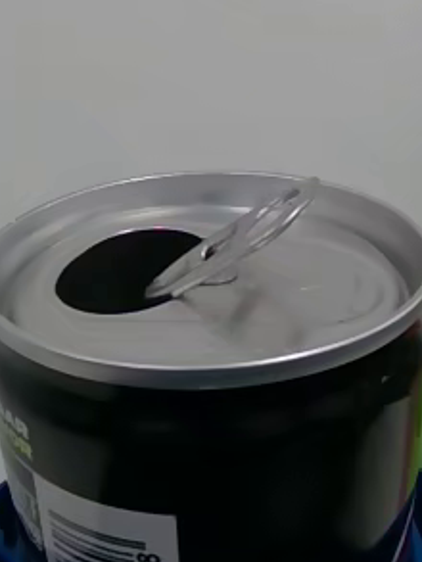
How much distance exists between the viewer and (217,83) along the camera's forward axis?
31.4 cm

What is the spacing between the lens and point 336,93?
0.338 metres

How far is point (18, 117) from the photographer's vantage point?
28.7 centimetres

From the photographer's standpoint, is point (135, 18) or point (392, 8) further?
point (392, 8)

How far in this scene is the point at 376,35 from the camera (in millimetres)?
335

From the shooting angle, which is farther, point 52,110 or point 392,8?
point 392,8

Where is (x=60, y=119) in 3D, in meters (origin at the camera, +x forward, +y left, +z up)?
(0.294, 0.059, 0.064)

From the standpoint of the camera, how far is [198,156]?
0.323 meters

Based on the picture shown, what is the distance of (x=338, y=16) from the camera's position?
0.323m

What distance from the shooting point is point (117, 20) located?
0.288 meters

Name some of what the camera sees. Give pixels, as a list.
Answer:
- can (208, 453)

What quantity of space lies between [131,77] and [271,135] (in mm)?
70

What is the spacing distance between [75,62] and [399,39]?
0.499 feet

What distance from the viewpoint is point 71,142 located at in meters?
0.299

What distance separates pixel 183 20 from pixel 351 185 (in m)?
0.116

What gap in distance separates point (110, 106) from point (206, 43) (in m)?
0.048

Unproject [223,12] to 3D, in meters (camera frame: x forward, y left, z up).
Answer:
(0.303, -0.005, 0.111)
